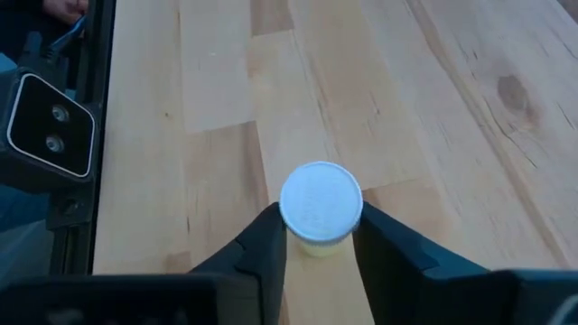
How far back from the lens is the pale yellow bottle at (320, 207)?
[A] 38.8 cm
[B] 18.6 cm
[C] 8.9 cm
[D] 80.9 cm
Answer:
C
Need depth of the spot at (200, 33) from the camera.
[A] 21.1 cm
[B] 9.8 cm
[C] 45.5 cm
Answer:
A
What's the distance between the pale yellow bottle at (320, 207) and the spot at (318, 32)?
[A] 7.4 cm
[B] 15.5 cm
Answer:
B
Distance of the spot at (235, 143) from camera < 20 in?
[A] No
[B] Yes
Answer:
B
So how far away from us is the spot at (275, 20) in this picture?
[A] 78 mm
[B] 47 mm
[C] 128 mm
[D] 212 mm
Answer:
D
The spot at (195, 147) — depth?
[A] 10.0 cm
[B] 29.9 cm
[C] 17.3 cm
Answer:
C
